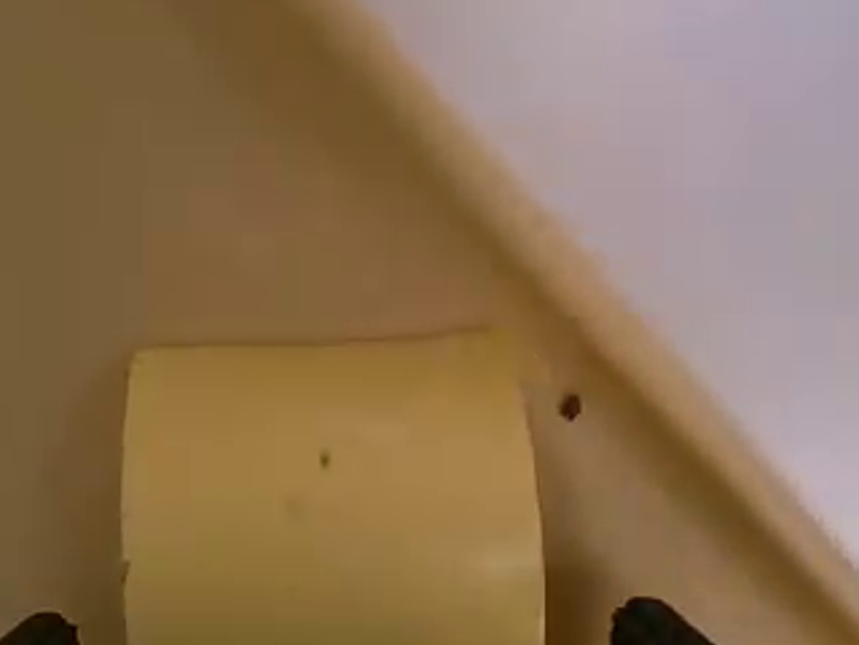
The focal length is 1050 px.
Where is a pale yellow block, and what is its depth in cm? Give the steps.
Pixel: (334, 520)
Edge pixels: (124, 624), (543, 624)
Size in pixels = 543 - 124 = 419 px
Physical size ~ 3.2 cm
Depth = focal length * physical size / size in pixels = 1050 * 3.2 / 419 = 8.0 cm
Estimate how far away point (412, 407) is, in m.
0.085
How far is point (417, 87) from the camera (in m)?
0.089
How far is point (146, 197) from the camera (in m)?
0.089
